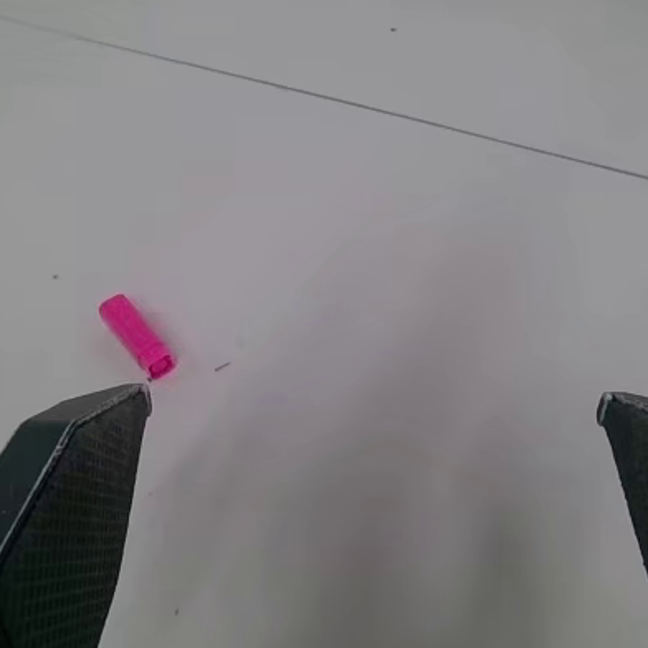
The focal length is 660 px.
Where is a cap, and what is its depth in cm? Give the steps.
Position in the image: (136, 336)
Endpoints: (108, 297), (166, 373)
Span in the image = sqrt((166 - 108)^2 + (373 - 297)^2) = 96 px
Actual span: about 3.0 cm
Distance from the camera = focal length * actual span / span in the image = 660 * 3.0 / 96 = 20.6 cm
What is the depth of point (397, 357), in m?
0.191
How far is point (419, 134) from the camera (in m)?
0.256
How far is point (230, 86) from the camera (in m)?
0.272
